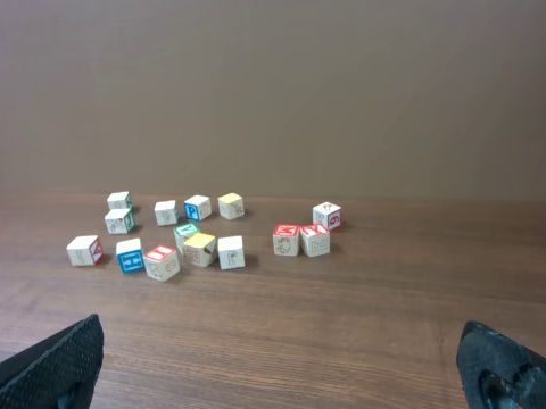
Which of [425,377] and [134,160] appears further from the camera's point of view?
[134,160]

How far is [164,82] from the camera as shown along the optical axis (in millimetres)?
614

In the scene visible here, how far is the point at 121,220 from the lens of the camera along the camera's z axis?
0.562 metres

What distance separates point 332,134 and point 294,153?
0.072 meters

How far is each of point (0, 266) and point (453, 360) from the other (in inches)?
22.30

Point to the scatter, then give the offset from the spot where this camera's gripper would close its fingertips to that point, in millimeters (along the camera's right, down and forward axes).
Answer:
(199, 249), offset (-92, 21, 365)

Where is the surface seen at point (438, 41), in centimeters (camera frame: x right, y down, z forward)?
(22.9, -22.5, 50.0)

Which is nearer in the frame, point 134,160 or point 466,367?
point 466,367

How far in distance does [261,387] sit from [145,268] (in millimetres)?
242

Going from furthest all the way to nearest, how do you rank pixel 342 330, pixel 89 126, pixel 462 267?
pixel 89 126 → pixel 462 267 → pixel 342 330

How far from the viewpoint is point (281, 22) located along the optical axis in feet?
1.754

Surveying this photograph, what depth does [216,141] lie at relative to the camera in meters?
0.640

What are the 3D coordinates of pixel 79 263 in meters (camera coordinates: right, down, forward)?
(-0.258, 0.078, 0.494)

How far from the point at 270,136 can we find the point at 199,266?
0.840 feet

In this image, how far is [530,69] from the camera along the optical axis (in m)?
0.491

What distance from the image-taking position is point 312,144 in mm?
606

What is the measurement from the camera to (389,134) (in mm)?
571

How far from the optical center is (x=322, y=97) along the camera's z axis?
1.866ft
